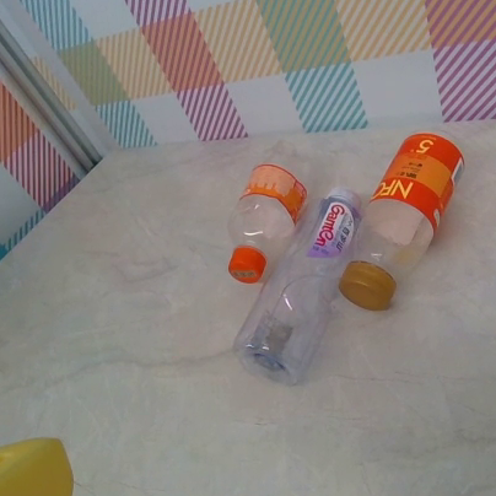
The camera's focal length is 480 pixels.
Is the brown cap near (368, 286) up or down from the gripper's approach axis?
down

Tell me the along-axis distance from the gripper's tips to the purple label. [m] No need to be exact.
0.30 meters

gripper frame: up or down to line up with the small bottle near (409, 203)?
down

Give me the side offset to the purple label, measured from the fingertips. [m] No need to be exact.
0.03 meters to the right

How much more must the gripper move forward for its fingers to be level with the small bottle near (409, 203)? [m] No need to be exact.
0.29 meters

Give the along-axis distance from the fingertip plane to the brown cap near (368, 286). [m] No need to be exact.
0.24 meters

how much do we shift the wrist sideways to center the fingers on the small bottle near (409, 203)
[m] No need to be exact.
0.08 meters to the right

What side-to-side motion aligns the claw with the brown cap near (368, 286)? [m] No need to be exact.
0.05 meters to the right

